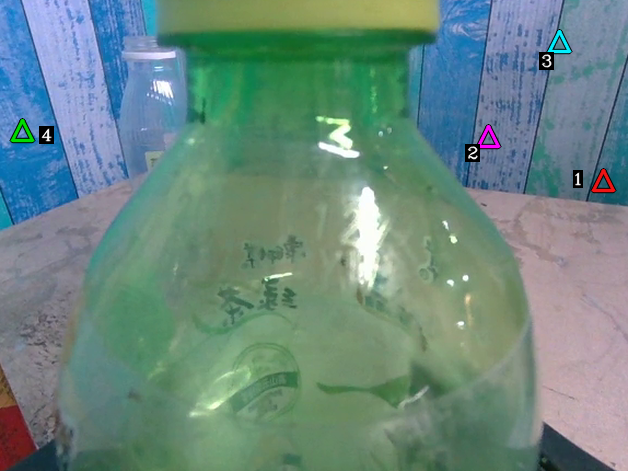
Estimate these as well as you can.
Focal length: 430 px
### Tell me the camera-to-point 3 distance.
537 mm

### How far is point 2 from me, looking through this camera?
616 mm

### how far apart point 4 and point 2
615 mm

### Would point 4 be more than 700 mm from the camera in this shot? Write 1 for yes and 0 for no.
0

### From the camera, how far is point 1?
582 mm

